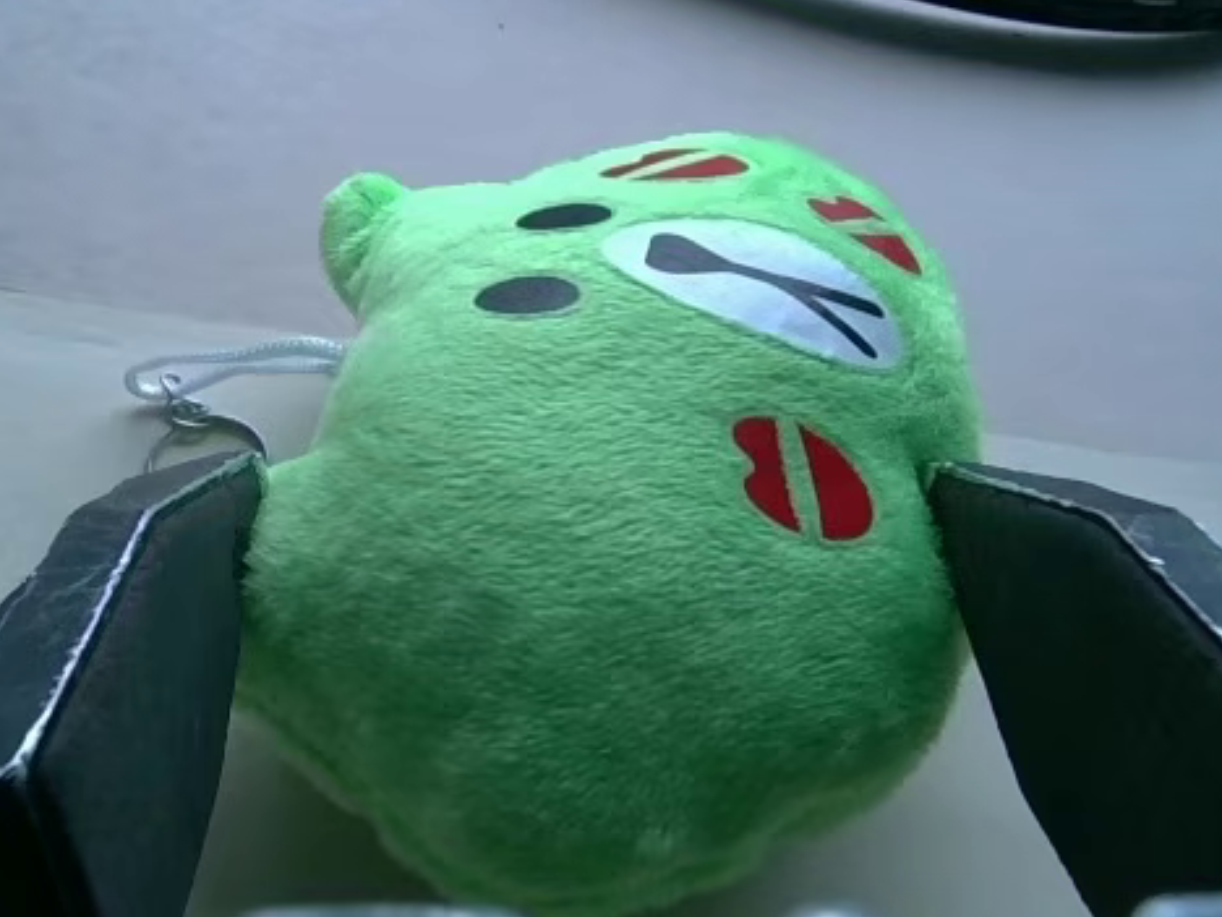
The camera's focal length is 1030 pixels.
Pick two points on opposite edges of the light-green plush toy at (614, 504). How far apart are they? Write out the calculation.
True size ≈ 7.8 cm
Edges: (243, 634), (971, 380)
Size in pixels = √((971 - 243)² + (634 - 380)²) = 771 px
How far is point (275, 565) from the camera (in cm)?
9.1
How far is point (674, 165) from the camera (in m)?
0.13
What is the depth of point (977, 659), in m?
0.09
